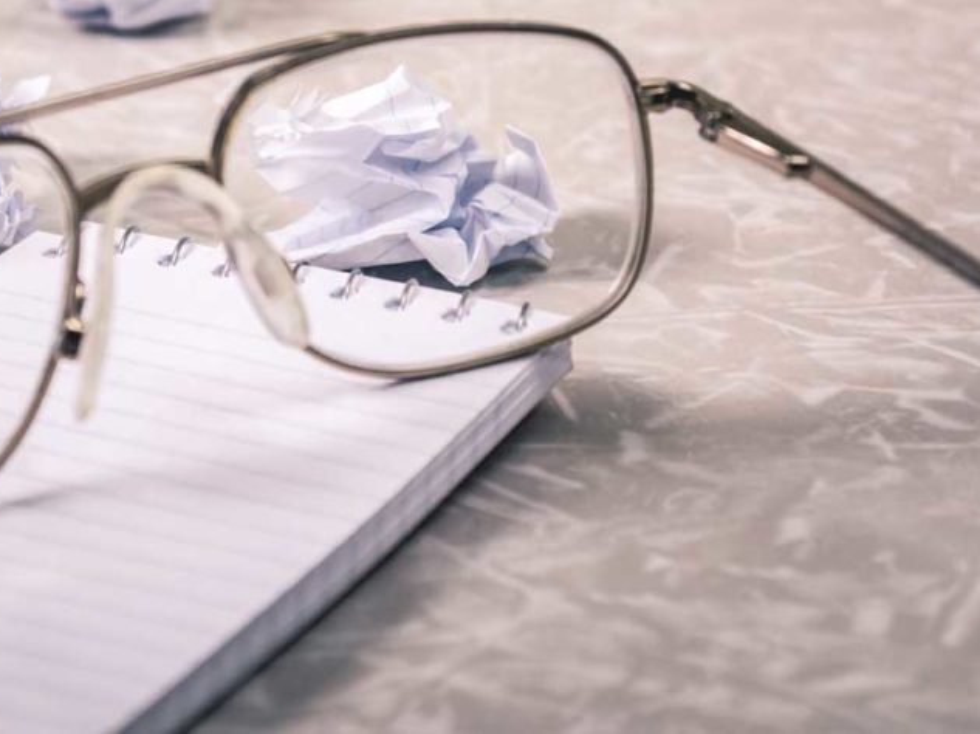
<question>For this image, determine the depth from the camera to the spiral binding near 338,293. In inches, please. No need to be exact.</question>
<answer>17 inches</answer>
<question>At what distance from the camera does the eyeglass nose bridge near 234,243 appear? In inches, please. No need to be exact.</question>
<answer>15 inches</answer>
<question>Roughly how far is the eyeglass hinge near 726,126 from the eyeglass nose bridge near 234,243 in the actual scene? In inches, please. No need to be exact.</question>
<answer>3 inches</answer>
